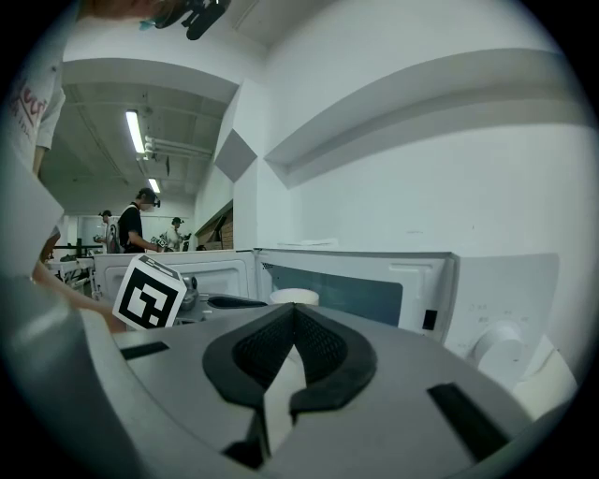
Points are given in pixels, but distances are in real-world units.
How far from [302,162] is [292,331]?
76.8 cm

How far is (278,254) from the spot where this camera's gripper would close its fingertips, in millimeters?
164

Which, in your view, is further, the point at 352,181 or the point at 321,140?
the point at 321,140

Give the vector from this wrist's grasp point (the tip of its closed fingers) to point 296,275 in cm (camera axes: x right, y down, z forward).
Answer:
(0.2, 7.6, 31.7)

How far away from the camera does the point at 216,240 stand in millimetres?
1138

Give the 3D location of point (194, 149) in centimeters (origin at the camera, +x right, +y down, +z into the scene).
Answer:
(-200.0, -163.4, 210.5)

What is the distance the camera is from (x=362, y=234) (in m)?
0.487

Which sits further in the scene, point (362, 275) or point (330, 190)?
point (330, 190)

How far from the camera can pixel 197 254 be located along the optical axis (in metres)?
0.244

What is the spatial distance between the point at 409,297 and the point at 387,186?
0.421 metres

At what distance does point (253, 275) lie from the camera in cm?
31.2

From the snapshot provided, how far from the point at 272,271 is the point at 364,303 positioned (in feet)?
1.028

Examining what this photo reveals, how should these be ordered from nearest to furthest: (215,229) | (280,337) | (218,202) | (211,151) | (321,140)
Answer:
(280,337), (321,140), (215,229), (218,202), (211,151)

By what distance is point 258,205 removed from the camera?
67.5cm

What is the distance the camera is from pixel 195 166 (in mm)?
3104

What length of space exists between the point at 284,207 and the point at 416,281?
719 millimetres

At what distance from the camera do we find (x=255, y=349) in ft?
0.198

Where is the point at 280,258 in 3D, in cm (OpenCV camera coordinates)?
(-3.4, 4.8, 26.4)

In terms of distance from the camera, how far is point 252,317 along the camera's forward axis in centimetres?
7.7

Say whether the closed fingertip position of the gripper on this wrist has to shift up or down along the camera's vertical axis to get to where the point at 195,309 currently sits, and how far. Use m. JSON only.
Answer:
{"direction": "down", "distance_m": 0.037}

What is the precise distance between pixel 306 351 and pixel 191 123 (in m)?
3.460

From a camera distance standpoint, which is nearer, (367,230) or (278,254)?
(278,254)

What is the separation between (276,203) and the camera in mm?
741

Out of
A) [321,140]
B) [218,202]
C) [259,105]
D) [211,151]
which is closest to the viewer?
[321,140]

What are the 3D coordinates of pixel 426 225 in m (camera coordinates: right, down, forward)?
(0.381, -0.023, 0.332)

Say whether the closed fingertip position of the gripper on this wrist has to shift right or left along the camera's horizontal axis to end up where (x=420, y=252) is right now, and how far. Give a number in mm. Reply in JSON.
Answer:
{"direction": "right", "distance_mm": 124}

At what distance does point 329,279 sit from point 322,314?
43.7 cm
